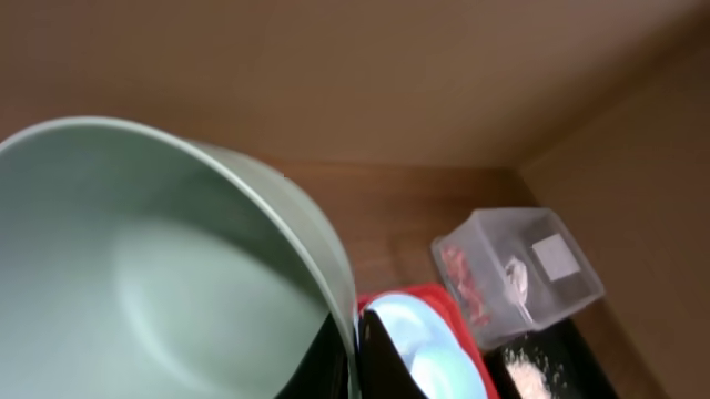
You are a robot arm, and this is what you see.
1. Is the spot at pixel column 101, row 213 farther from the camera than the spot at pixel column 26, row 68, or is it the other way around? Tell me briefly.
The spot at pixel column 26, row 68 is deeper.
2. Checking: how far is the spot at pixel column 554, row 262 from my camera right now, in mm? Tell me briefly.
The depth is 720 millimetres.
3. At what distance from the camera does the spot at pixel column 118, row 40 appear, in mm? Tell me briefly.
The spot at pixel column 118, row 40 sits about 276 millimetres away.
